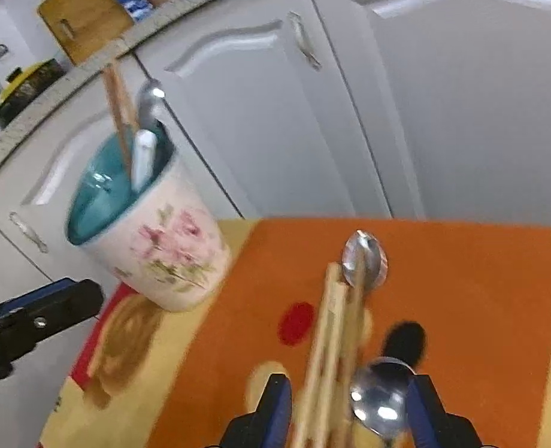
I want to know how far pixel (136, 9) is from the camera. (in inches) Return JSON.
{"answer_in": 36.8}
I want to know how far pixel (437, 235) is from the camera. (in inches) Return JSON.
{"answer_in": 9.8}
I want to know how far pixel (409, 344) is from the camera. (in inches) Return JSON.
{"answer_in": 7.9}
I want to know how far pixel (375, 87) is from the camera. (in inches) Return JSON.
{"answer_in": 22.4}
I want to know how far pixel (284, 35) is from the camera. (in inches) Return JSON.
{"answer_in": 22.6}
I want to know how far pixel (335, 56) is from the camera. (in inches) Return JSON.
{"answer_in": 22.1}
